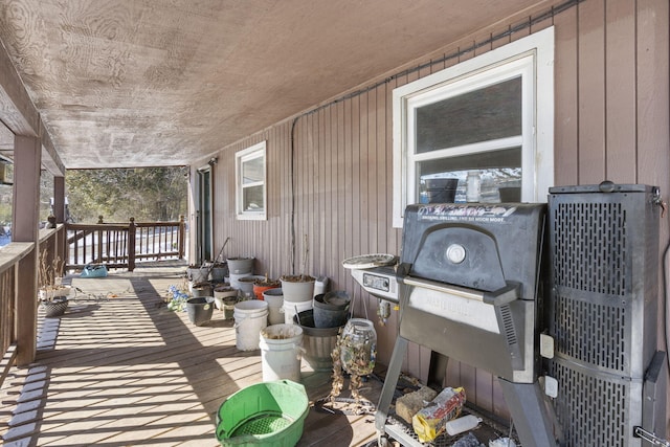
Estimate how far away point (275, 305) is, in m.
3.67
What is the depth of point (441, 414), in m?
1.85
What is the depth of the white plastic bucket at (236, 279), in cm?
494.1
